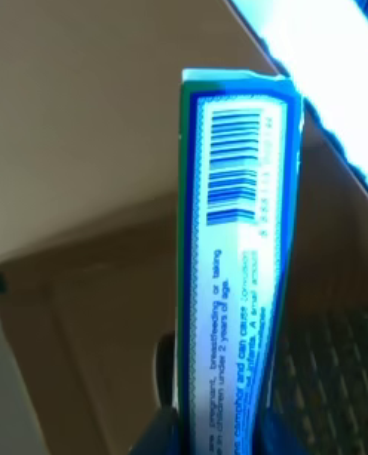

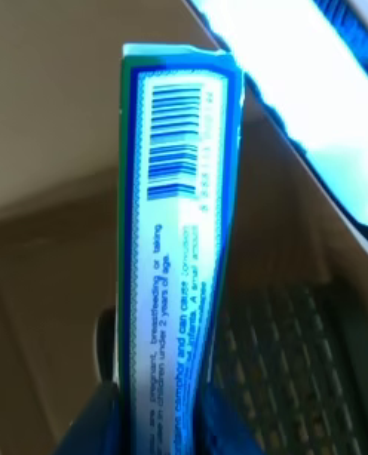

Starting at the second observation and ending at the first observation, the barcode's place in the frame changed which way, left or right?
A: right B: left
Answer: A
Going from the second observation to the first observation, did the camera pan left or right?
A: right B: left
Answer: B
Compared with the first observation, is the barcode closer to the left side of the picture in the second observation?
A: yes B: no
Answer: A
